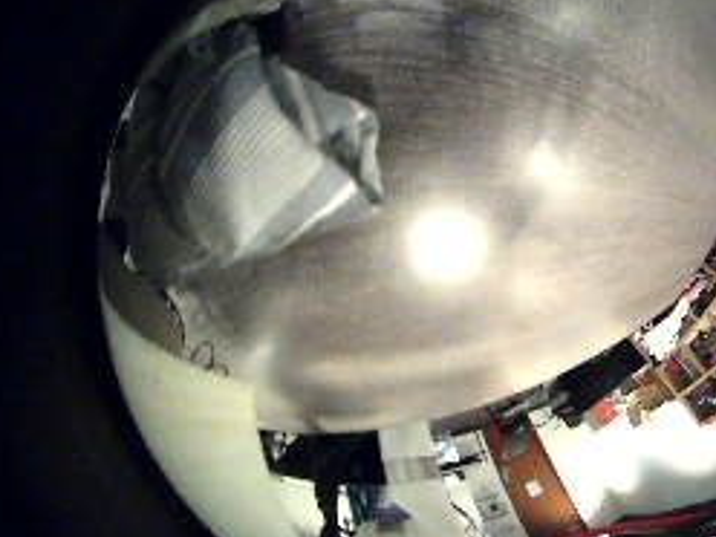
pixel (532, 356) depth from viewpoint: 15.4 centimeters
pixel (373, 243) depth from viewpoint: 9.6 centimeters
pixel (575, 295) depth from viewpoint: 10.1 centimeters
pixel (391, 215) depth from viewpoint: 8.7 centimeters
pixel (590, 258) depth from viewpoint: 7.9 centimeters
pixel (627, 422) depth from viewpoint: 84.7 centimeters
